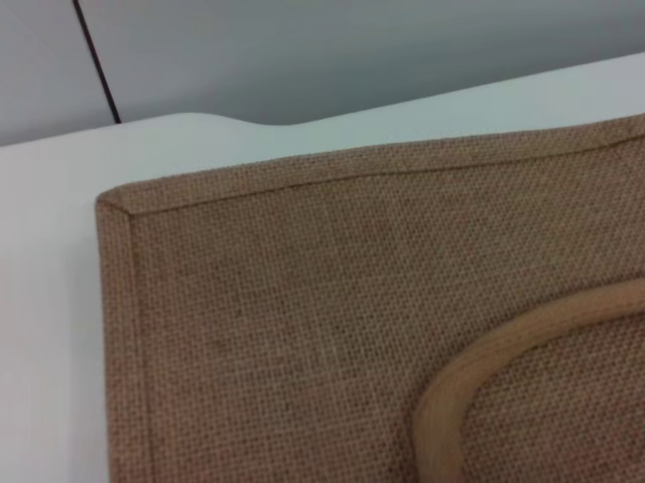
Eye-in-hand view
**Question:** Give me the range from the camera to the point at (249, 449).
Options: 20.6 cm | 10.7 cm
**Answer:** 20.6 cm

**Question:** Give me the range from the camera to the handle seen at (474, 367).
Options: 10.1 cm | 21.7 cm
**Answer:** 21.7 cm

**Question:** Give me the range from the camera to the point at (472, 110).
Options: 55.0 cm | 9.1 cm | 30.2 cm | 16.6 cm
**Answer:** 30.2 cm

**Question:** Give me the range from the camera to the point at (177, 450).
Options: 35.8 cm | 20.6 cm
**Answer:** 20.6 cm

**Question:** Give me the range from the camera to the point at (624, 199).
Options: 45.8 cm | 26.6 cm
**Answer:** 26.6 cm

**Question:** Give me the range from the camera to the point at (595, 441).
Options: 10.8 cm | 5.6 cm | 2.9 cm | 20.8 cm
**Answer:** 20.8 cm

